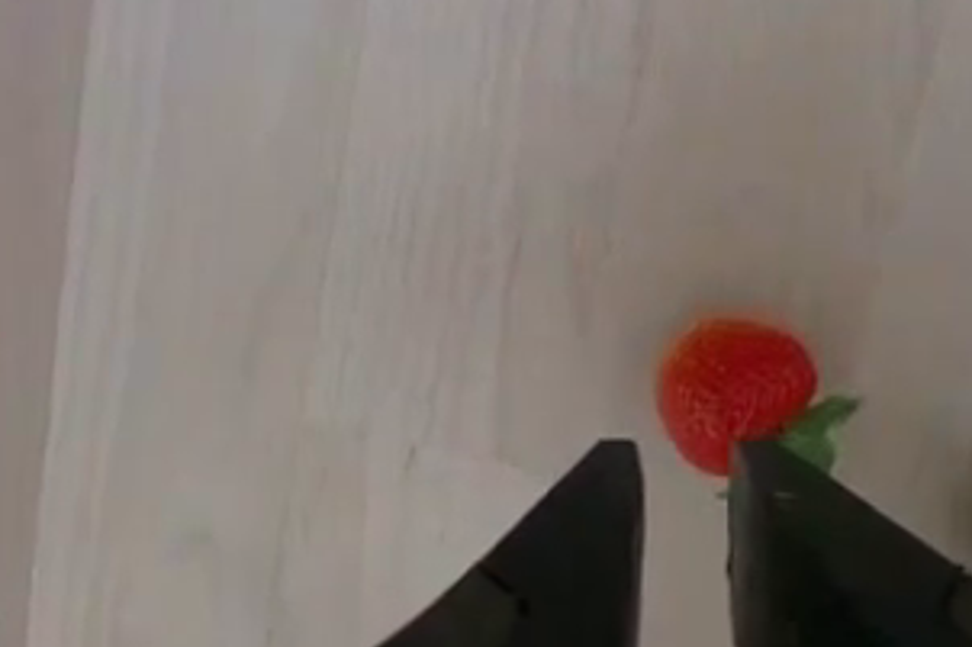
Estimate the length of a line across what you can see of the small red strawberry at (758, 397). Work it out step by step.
Actual span ≈ 3.1 cm
Edge pixels: (658, 397), (841, 397)
Apparent span = 841 - 658 = 183 px
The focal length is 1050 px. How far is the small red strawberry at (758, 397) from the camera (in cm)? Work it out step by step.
Depth = focal length × actual span / apparent span = 1050 × 3.1 / 183 = 17.8 cm
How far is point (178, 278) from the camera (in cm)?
18.2
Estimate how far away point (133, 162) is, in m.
0.179
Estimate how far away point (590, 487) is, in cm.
9.2
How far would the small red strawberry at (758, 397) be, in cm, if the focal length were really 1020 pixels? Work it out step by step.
Depth = focal length × actual span / apparent span = 1020 × 3.1 / 183 = 17.3 cm
